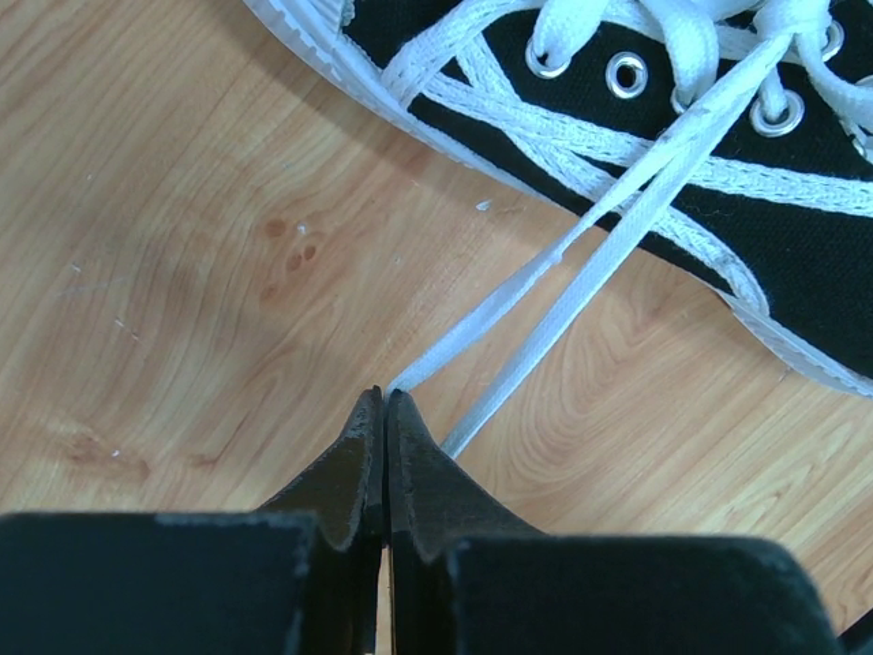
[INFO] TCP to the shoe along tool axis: 2.0 cm
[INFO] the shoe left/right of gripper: right
